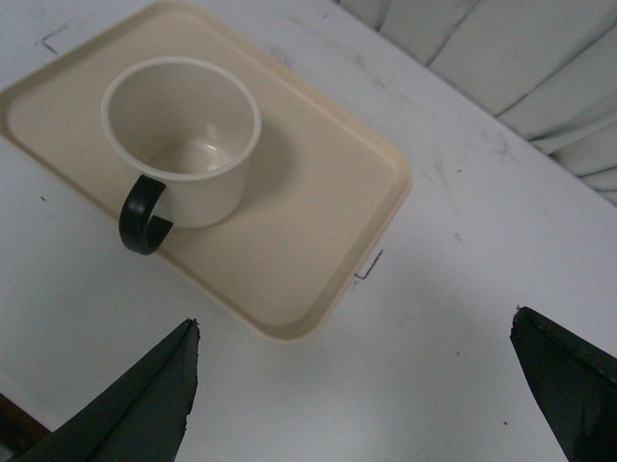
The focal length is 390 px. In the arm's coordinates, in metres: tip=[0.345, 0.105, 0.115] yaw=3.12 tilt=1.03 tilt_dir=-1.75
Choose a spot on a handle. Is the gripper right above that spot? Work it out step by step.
Handle: pixel (145, 231)
Where the gripper would land: (246, 391)
Gap right in the image ≈ -0.077 m
Gap up in the image ≈ 0.082 m
Image right, in the arm's axes = (cos(yaw), sin(yaw)) = (cos(3.12), sin(3.12)) = (-1.000, 0.022)
Image up, in the arm's axes = (-sin(yaw), cos(yaw)) = (-0.022, -1.000)
Move = gap right × image right + gap up × image up = -0.077 × (-1.000, 0.022) + 0.082 × (-0.022, -1.000) = (0.075, -0.084) m
New position = tip + move = (0.345, 0.105) + (0.075, -0.084) = (0.420, 0.021) m
Distance to move = √(0.075² + (-0.084)²) = 0.113 m
Lined up (within 0.02 m)? 0.113 ≥ 0.02, so no
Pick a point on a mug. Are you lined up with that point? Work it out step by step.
Mug: pixel (180, 119)
Where the gripper would land: (246, 391)
Gap right in the image ≈ -0.073 m
Gap up in the image ≈ 0.194 m
Image right, in the arm's axes = (cos(yaw), sin(yaw)) = (cos(3.12), sin(3.12)) = (-1.000, 0.022)
Image up, in the arm's axes = (-sin(yaw), cos(yaw)) = (-0.022, -1.000)
Move = gap right × image right + gap up × image up = -0.073 × (-1.000, 0.022) + 0.194 × (-0.022, -1.000) = (0.069, -0.196) m
New position = tip + move = (0.345, 0.105) + (0.069, -0.196) = (0.414, -0.091) m
Distance to move = √(0.069² + (-0.196)²) = 0.208 m
Lined up (within 0.02 m)? 0.208 ≥ 0.02, so no
